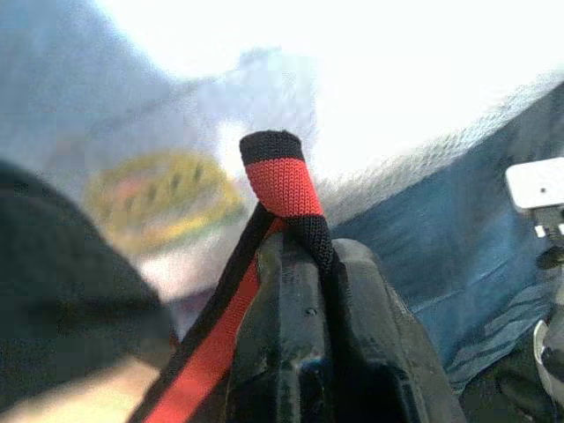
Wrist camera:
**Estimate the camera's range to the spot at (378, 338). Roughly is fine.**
~58 millimeters

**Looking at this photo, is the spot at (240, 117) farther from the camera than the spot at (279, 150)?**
yes

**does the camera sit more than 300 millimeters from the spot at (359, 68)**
no

